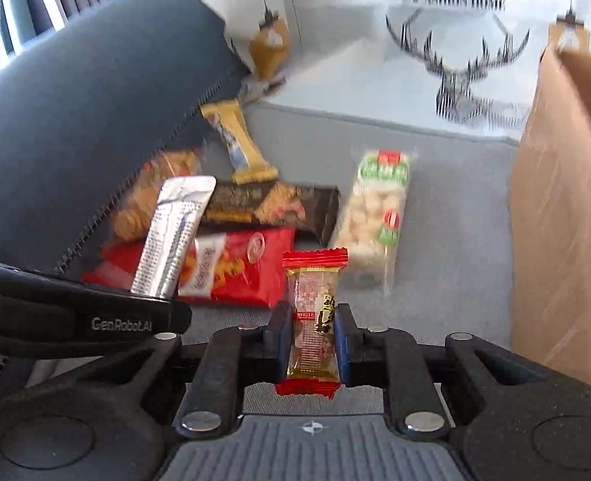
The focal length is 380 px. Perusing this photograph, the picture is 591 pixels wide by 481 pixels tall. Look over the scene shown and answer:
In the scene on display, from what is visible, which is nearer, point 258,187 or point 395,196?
point 395,196

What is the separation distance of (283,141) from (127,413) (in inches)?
12.71

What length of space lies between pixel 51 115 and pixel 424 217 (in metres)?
0.29

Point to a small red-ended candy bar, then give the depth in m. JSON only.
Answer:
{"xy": [314, 314], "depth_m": 0.138}

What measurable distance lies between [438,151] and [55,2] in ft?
2.25

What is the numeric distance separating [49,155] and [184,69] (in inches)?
6.99

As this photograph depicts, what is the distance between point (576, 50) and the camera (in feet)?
0.57

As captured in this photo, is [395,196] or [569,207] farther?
[395,196]

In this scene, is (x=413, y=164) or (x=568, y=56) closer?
(x=568, y=56)

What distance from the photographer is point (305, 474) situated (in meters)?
0.05

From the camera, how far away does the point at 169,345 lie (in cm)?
8.8

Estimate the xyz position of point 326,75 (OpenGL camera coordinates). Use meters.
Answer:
(0.035, 0.195, -0.418)

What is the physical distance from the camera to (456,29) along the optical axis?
1.299ft

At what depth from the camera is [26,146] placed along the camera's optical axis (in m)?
0.21

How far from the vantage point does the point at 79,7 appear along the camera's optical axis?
0.62 meters

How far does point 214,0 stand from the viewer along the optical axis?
353mm

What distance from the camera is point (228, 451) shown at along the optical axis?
5.2cm

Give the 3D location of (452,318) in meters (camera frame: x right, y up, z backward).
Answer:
(0.098, -0.049, -0.219)
